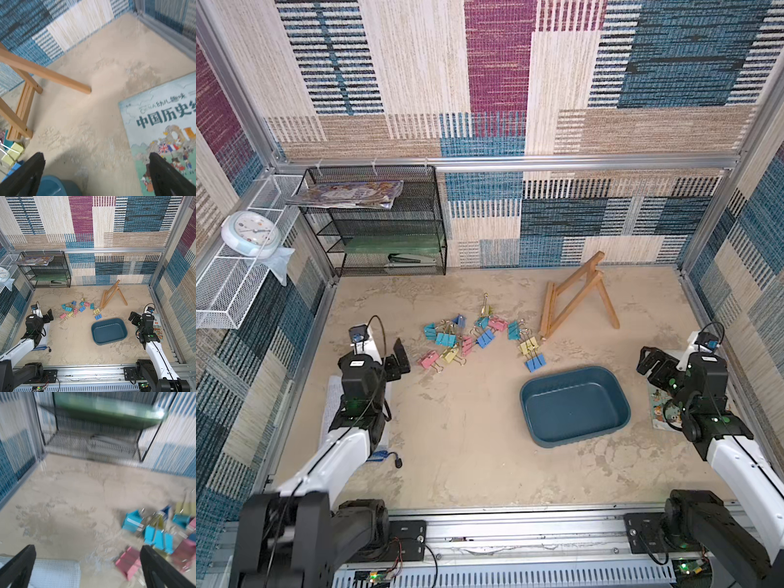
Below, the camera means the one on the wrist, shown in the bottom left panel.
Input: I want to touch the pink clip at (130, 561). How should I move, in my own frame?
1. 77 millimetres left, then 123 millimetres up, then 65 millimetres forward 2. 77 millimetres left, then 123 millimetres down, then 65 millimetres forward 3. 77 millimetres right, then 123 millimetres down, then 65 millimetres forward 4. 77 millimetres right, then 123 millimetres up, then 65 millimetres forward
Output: 3.
